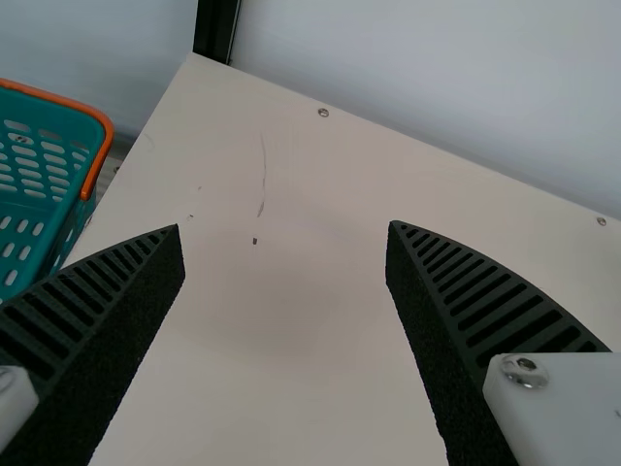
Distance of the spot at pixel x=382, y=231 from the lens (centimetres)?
39.4 cm

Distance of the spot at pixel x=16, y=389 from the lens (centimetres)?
6.2 cm

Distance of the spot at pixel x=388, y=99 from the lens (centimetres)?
50.9 cm

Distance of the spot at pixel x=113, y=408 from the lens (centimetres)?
9.0 cm

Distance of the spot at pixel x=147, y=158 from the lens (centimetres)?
33.9 cm

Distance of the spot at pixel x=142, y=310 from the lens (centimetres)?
10.6 cm

